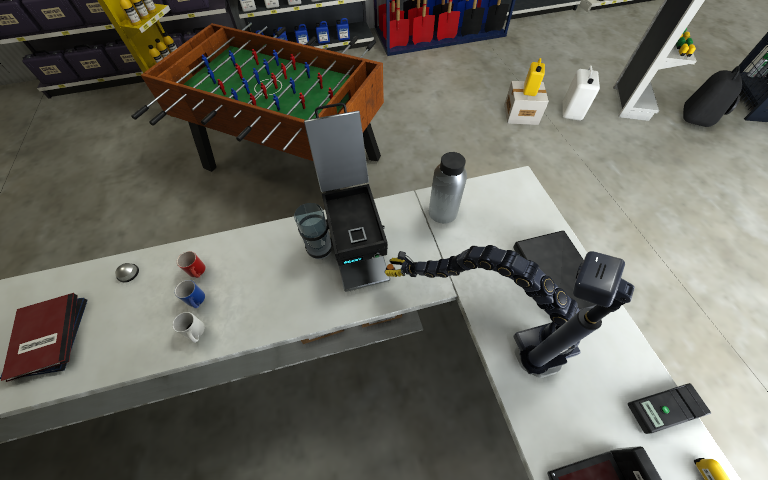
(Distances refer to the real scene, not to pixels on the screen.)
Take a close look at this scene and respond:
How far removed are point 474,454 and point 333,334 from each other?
3.387ft

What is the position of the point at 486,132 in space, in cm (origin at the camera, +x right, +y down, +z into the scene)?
(97.8, -102.5, 334.5)

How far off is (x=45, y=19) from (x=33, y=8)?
99 mm

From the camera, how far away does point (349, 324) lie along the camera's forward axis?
1399 mm

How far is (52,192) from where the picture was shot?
3.031 metres

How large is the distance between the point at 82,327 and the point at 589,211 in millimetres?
3241

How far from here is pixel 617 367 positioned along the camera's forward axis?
128.8cm

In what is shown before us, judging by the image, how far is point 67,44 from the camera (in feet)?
12.218

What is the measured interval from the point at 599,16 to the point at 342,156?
4996 millimetres

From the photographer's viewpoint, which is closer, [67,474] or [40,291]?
[40,291]

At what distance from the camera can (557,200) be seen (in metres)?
2.883

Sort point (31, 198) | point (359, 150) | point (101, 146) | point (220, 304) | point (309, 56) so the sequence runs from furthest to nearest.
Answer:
point (101, 146)
point (31, 198)
point (309, 56)
point (220, 304)
point (359, 150)

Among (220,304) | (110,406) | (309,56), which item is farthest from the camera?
(309,56)

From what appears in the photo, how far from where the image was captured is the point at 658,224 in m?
2.736

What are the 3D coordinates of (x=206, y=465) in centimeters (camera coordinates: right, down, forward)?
(-97.5, 123.8, 192.6)

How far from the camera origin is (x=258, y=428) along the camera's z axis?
201.9 centimetres

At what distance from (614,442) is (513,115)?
2.886 m

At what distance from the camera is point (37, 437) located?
2015 millimetres

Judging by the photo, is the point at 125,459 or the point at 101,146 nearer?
the point at 125,459

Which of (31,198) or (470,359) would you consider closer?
(470,359)

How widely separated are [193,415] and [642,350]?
7.562 feet

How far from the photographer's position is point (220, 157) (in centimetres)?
322.7

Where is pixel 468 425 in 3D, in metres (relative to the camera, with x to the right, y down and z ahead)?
(0.484, 1.062, 2.008)
